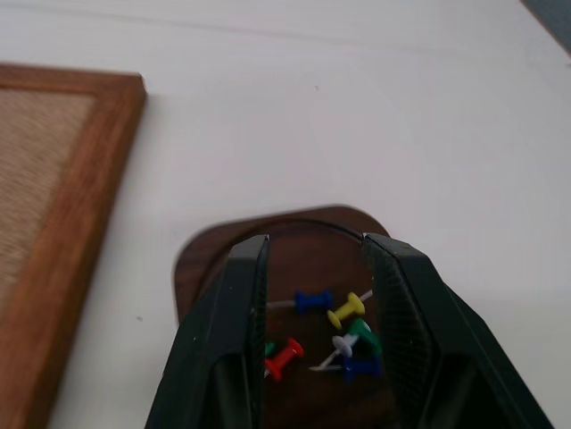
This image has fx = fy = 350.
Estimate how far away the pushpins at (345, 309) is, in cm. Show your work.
Real span: about 1.4 cm
Endpoints: (329, 320), (360, 301)
Span in pixels = sqrt((360 - 329)^2 + (320 - 301)^2) = 36 px
Depth = focal length * real span / span in pixels = 350 * 1.4 / 36 = 13.6 cm
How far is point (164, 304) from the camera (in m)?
0.132
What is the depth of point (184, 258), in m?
0.129
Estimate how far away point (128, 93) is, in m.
0.179
